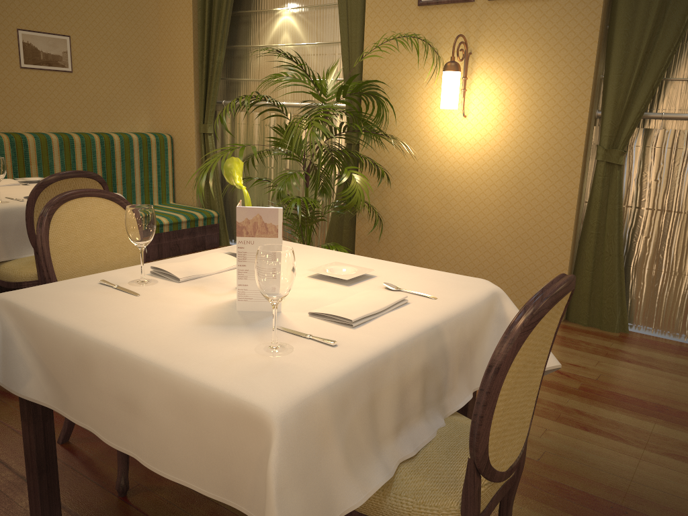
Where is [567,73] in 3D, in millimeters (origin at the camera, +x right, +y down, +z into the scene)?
(1357, -1120, 3618)

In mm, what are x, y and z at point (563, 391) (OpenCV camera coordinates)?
(1063, 647, 2888)

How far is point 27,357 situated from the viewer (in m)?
1.54

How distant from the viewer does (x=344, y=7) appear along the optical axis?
447cm

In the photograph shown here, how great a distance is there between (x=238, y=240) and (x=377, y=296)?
1.36 ft

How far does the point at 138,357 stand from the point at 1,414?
5.34ft

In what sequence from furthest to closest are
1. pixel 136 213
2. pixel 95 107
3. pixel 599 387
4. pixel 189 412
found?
pixel 95 107 → pixel 599 387 → pixel 136 213 → pixel 189 412

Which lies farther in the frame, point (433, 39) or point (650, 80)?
point (433, 39)

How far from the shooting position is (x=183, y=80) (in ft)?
18.3

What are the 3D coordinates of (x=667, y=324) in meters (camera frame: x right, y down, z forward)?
(2.00, 0.41, 3.69)

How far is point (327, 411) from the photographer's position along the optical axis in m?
1.16

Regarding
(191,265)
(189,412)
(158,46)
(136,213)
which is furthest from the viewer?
(158,46)

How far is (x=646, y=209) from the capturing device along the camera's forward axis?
365 cm

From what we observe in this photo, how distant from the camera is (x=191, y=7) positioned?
17.6 feet

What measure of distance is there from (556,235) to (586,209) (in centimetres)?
24

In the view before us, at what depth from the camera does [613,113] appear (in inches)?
139

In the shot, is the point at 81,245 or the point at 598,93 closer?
the point at 81,245

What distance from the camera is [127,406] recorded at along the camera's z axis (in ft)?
4.21

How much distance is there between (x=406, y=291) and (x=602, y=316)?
2.47m

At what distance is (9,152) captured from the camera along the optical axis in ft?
14.9

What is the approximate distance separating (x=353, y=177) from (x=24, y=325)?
268 centimetres

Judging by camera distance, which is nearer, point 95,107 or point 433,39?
point 433,39

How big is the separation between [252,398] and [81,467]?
139 centimetres
